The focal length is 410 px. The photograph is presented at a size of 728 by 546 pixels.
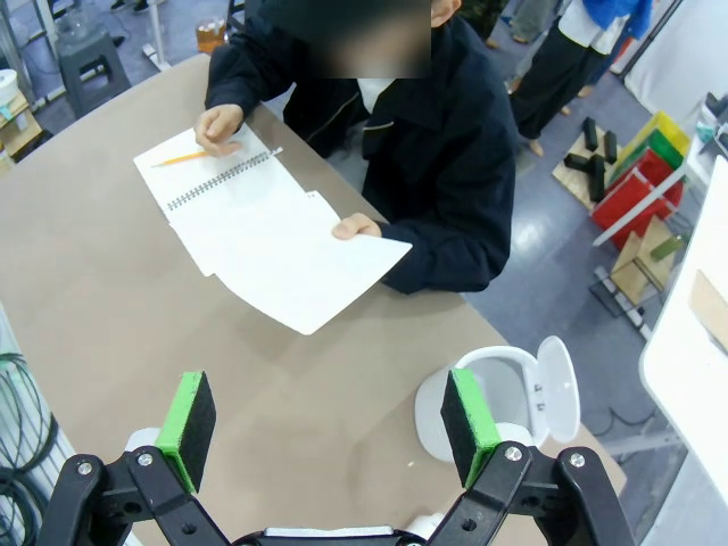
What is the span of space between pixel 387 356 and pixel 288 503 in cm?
17.7

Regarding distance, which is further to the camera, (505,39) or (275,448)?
(505,39)

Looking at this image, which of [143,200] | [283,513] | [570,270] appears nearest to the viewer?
[283,513]

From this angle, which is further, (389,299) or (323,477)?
(389,299)

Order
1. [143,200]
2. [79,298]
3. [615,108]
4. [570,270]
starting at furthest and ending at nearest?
[615,108] > [570,270] > [143,200] > [79,298]

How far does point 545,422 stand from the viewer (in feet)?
0.85

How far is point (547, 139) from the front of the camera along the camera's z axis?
1.24m

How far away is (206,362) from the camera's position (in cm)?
38.4

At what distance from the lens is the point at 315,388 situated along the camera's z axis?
394 mm

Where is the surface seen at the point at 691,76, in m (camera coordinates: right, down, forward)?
(1.515, -0.955, 1.324)

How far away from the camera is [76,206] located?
421 millimetres

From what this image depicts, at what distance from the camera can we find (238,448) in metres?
0.36

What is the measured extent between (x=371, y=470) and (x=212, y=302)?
234mm

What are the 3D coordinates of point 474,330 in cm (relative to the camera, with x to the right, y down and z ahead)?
(11.9, 5.5, 44.5)

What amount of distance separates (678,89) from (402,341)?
2.01 m

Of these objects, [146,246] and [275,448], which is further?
[146,246]

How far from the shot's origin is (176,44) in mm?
1121

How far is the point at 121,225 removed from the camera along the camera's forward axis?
0.42 metres

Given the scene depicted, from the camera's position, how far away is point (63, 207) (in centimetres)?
41.8

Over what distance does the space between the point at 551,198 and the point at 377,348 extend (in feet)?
3.07

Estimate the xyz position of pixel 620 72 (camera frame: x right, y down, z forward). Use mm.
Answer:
(1297, -1068, 1642)

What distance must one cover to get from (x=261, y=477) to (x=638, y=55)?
2.24 metres

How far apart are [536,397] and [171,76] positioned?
24.72 inches
